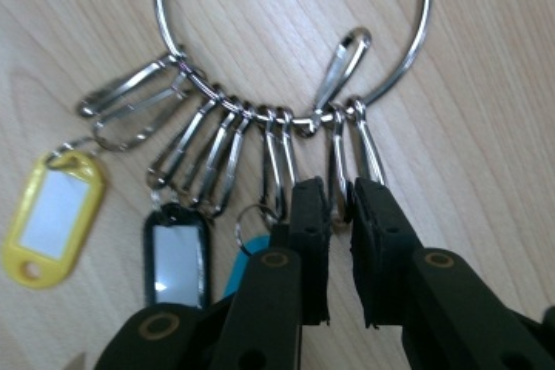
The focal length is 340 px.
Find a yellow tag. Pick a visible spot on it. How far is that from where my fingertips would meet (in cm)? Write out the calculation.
Where the fingertips would meet: pixel (335, 204), depth ≈ 11.2 cm
Yellow tag: pixel (53, 208), depth ≈ 10.5 cm
Ahead = object depth − fingertip depth = 10.5 − 11.2 = -0.7 cm
Right of the fingertips ≈ -9.0 cm
Down from the fingertips ≈ 0.1 cm
Distance = √(ahead² + right² + down²) = √((-0.7)² + (-9.0)² + 0.1²) = 9.0 cm
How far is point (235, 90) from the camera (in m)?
0.110
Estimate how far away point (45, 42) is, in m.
0.102
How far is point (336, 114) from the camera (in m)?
0.113
